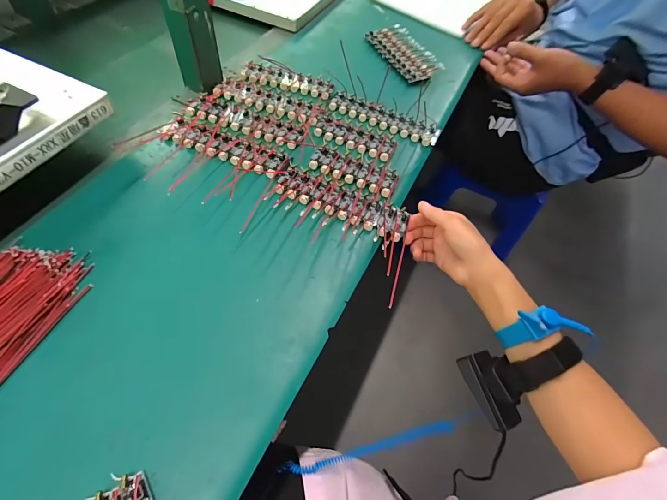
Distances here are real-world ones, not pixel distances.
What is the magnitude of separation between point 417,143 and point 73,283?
42.2 cm

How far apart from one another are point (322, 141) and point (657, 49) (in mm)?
533

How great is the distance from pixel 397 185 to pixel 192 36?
12.38 inches

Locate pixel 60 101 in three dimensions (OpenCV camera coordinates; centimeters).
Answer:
(-27.8, -15.1, 33.9)

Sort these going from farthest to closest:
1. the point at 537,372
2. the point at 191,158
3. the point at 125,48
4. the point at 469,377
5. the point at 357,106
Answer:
the point at 125,48
the point at 357,106
the point at 191,158
the point at 469,377
the point at 537,372

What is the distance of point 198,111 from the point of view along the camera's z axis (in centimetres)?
43.8

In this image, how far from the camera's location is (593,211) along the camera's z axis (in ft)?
4.156

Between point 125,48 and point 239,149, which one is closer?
point 239,149

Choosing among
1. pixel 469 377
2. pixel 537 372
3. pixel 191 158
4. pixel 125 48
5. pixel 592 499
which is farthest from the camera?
pixel 125 48

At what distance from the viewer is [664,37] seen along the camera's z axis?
48.4cm

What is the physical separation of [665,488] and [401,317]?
940 mm

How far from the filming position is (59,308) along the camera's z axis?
0.938 ft

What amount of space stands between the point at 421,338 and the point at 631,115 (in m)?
0.780

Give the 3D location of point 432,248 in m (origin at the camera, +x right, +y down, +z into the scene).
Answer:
(0.121, -0.001, 0.406)

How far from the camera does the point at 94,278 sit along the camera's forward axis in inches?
12.10

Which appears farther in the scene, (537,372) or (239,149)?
(239,149)

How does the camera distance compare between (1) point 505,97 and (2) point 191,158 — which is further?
(1) point 505,97

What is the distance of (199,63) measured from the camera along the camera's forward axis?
438 millimetres

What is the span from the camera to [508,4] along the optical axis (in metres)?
0.606

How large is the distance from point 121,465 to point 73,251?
7.90 inches

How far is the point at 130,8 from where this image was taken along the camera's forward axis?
24.35 inches

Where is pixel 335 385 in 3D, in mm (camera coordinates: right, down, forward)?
(6, 422, 1035)

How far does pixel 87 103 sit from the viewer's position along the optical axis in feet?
1.145
